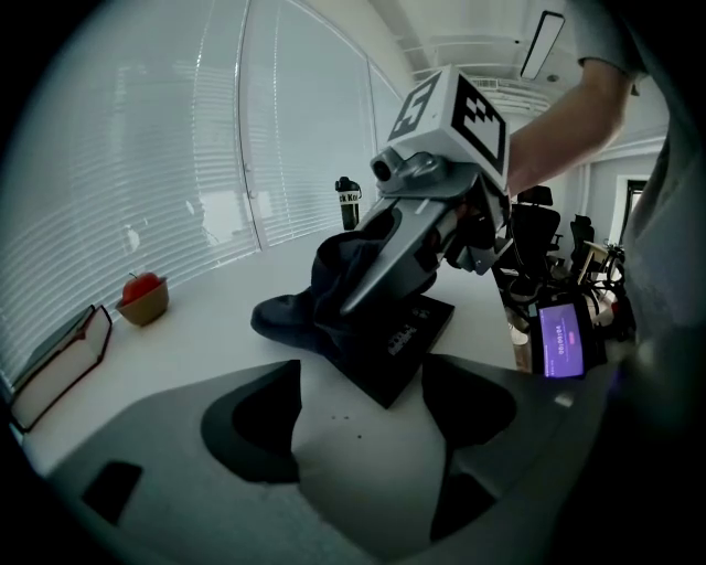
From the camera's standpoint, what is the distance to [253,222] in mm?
530

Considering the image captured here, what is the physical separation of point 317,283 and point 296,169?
0.733 meters

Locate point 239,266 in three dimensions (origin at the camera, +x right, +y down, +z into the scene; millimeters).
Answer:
(-322, -38, 412)

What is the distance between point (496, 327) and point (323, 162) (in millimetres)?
936

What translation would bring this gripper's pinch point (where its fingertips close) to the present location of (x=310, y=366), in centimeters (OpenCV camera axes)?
(-4.4, 1.7, 1.3)

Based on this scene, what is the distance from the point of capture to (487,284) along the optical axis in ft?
0.675

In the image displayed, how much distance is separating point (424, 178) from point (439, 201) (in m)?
0.023

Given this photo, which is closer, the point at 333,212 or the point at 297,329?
the point at 297,329

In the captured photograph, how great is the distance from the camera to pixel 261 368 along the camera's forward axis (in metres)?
0.070

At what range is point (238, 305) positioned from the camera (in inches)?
8.68

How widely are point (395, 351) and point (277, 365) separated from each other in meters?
0.081

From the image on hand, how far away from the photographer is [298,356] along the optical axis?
133 millimetres

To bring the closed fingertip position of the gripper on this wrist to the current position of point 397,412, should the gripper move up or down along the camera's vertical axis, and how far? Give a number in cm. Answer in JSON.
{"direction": "down", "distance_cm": 2.8}

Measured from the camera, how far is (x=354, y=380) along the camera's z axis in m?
0.105

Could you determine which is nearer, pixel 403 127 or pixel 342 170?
pixel 403 127

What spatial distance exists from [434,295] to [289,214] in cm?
66.1

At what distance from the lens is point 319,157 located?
0.710 m

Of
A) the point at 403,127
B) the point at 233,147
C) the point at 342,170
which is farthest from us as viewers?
the point at 342,170

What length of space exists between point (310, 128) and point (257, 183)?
1.374ft

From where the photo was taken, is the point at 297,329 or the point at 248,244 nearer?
the point at 297,329

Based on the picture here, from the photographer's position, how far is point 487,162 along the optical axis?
0.265ft

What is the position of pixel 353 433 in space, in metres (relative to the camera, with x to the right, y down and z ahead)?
(-0.001, 0.088, 0.076)

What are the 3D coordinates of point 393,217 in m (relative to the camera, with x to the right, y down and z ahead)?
(0.032, -0.052, 0.132)

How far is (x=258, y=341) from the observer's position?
0.500 ft

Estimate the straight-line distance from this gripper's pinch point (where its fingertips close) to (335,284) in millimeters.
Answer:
57

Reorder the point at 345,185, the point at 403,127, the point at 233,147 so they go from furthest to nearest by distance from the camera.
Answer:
the point at 345,185 → the point at 233,147 → the point at 403,127

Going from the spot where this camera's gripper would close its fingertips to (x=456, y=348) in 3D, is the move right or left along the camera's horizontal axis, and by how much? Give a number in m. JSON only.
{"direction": "right", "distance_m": 0.077}
